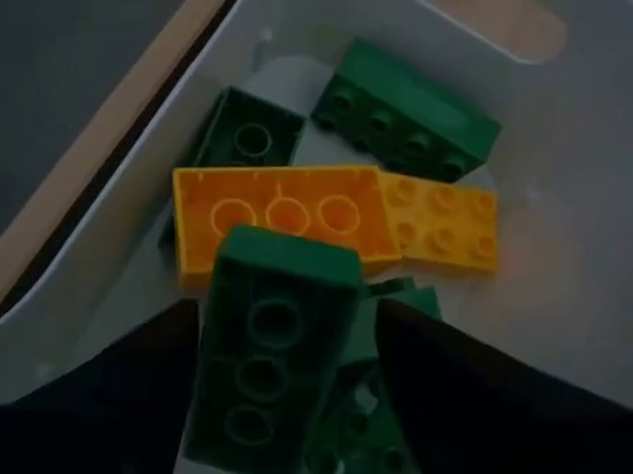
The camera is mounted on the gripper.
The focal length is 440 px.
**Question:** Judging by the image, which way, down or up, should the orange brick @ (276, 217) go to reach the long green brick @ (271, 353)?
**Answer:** down

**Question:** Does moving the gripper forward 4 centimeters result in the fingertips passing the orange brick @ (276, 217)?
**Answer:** yes

